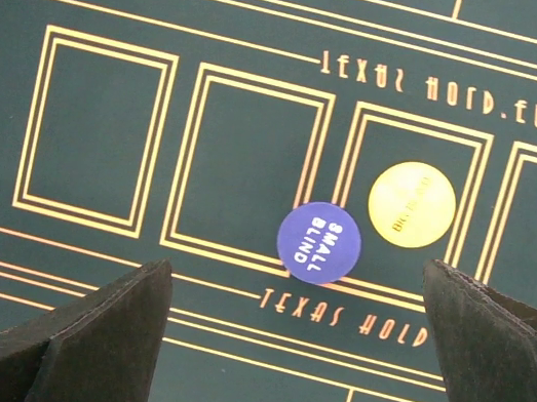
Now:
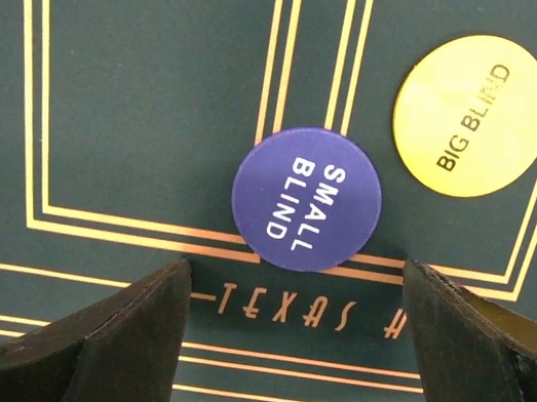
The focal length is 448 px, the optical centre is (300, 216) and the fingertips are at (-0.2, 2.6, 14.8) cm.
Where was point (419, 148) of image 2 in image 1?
[382, 218]
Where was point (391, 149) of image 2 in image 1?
[367, 217]
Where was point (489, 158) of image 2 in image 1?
[421, 226]
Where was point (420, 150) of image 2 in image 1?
[382, 219]
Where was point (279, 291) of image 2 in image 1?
[298, 296]
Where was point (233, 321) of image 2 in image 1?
[268, 313]
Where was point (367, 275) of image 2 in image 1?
[350, 290]
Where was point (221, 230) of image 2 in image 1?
[269, 255]
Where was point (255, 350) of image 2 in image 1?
[279, 334]
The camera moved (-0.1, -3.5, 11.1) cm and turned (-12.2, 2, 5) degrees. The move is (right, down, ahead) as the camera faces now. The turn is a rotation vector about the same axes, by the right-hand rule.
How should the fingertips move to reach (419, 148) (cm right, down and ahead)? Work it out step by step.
In image 1: (382, 218)
Lens distortion: small
Without the rotation = (382, 218) rotated by (12.2, -2, -5) degrees = (363, 115)
Disparity in x = 363 - 419 = -56 px
Pixels from centre = 363 - 300 = 63 px
Depth = (focal length * move right - pixels from centre * move ahead) / disparity = (448 * (-0.1) - 63 * 11.1) / (-56) = (-44.8 - 699.3) / (-56) = -744.1 / (-56) = 13.3 cm
Right of the camera = (x - centre x) * depth / focal length = (419 - 300) * 13.3 / 448 = 3.5 cm
Down from the camera = (y - centre y) * depth / focal length = (148 - 216) * 13.3 / 448 = -2.0 cm
Offset = (right, down, depth) - fingertips = (3.5, -2.0, 13.3) - (-0.2, 2.6, 14.8) = (3.7, -4.6, -1.5) cm
Between the fingers? no
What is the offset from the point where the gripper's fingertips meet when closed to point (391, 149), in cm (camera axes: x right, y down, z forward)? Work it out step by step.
In image 1: (367, 217)
Lens distortion: small
Without the rotation = (367, 217) rotated by (12.2, -2, -5) degrees = (348, 115)
Disparity in x = 348 - 391 = -43 px
Pixels from centre = 348 - 300 = 48 px
Depth = (focal length * move right - pixels from centre * move ahead) / disparity = (448 * (-0.1) - 48 * 11.1) / (-43) = (-44.8 - 532.8) / (-43) = -577.6 / (-43) = 13.4 cm
Right of the camera = (x - centre x) * depth / focal length = (391 - 300) * 13.4 / 448 = 2.7 cm
Down from the camera = (y - centre y) * depth / focal length = (149 - 216) * 13.4 / 448 = -2.0 cm
Offset = (right, down, depth) - fingertips = (2.7, -2.0, 13.4) - (-0.2, 2.6, 14.8) = (2.9, -4.6, -1.4) cm
Between the fingers? no
